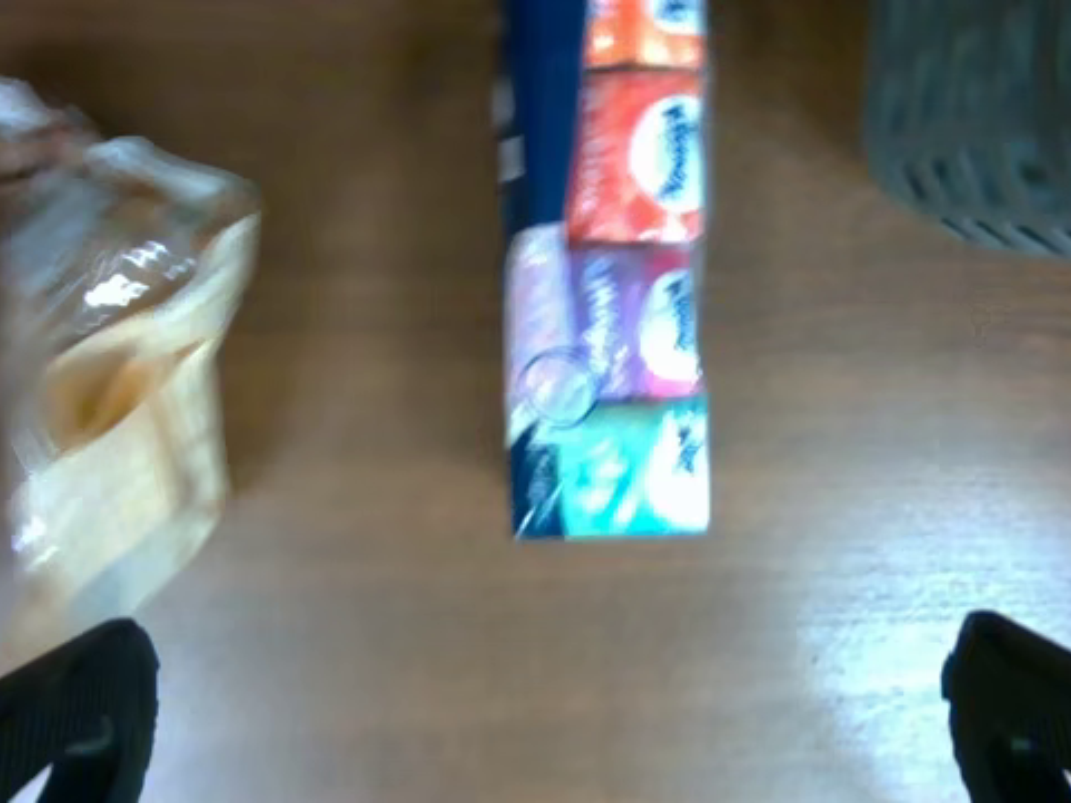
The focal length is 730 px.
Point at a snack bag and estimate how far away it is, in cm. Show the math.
Pixel: (668, 41)
Edge pixels: (587, 34), (703, 34)
Size in pixels = 703 - 587 = 116 px
Actual size ≈ 3.8 cm
Distance = focal length × actual size / size in pixels = 730 × 3.8 / 116 = 23.9 cm
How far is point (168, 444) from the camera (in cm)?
25.1
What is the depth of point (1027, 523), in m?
0.345
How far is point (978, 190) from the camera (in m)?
0.215
